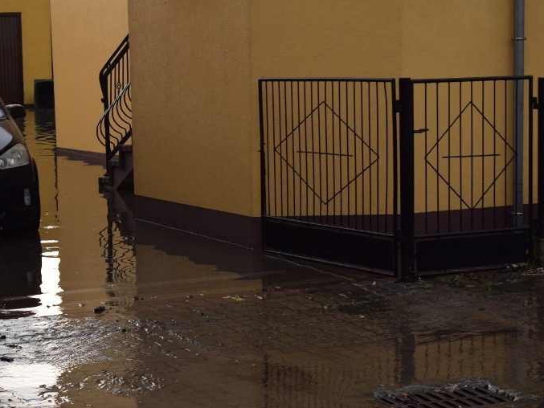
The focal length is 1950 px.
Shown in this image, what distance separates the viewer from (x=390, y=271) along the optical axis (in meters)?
15.9

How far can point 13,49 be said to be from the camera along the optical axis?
201 ft

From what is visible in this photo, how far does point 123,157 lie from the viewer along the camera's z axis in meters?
25.5

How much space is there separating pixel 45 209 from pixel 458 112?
24.1 feet

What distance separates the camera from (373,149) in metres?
17.6

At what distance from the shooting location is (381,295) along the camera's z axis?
14881 mm

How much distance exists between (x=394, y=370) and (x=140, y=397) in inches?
66.5

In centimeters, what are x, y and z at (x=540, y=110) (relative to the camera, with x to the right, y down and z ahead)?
(224, -78, 1624)

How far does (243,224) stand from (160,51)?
3.05 metres

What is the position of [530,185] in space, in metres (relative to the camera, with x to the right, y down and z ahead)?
(2.07, -0.14, 15.57)

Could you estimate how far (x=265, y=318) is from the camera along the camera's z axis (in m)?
13.7

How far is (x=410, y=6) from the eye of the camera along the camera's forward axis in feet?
57.3

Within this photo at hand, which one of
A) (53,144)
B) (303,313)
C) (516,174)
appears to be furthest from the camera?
(53,144)

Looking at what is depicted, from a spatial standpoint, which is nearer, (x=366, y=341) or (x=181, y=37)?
(x=366, y=341)

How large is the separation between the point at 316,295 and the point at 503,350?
2.85m

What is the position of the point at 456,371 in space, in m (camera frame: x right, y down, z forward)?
(1.09, 0.99, 11.56)

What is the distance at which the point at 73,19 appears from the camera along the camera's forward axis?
109ft

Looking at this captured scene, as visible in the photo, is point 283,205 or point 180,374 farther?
point 283,205

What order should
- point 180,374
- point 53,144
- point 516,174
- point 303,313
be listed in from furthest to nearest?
1. point 53,144
2. point 516,174
3. point 303,313
4. point 180,374

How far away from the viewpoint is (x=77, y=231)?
20.7 metres

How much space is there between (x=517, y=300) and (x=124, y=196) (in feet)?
37.9

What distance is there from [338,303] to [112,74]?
16708mm

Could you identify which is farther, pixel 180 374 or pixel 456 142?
pixel 456 142
